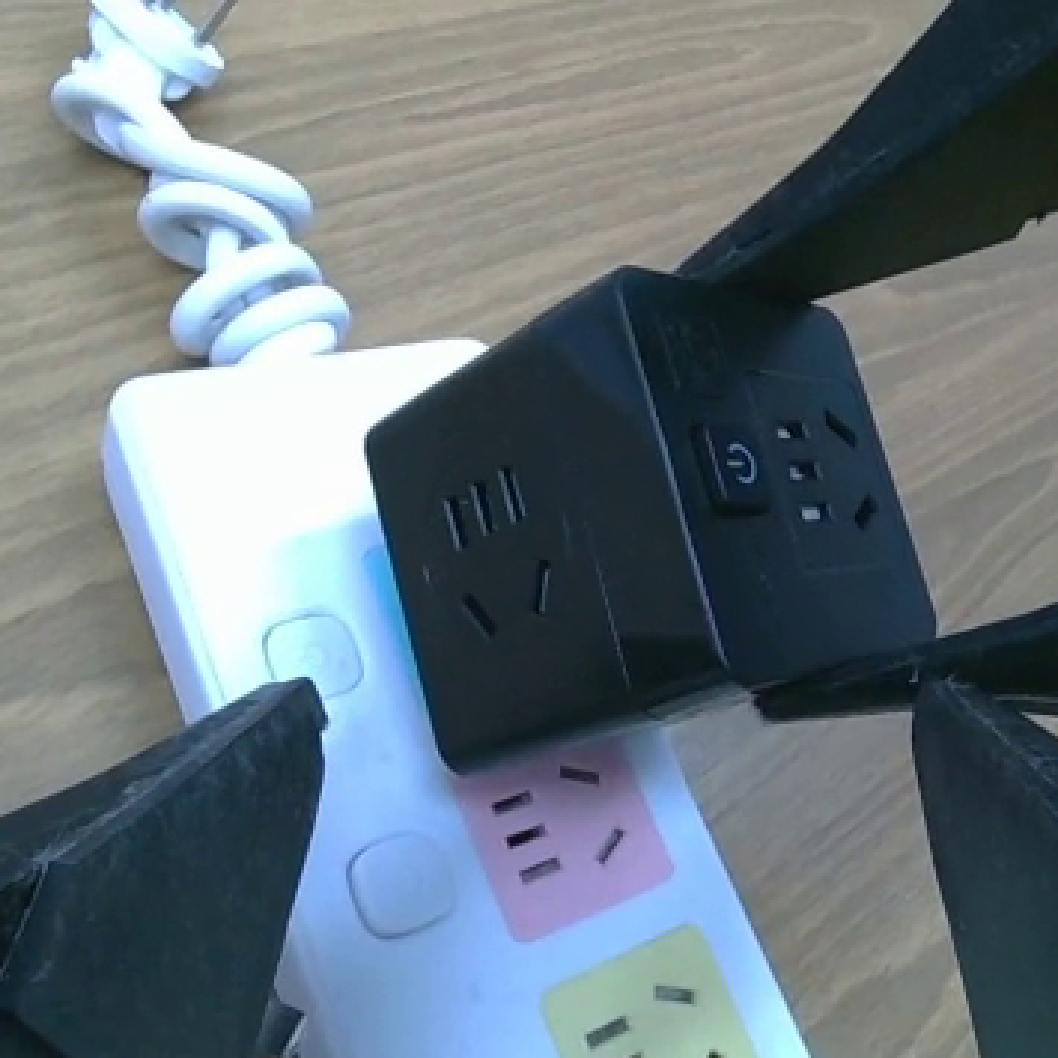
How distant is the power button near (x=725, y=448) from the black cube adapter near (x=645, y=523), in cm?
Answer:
Around 1.6 cm, point to point.
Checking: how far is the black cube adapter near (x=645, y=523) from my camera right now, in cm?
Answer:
It's roughly 15.0 cm from the lens.
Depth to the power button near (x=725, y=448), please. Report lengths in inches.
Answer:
Maybe 6.1 in.
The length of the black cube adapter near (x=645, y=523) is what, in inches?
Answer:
Somewhere around 3.1 in.
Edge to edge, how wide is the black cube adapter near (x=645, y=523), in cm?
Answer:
Just about 5.6 cm.
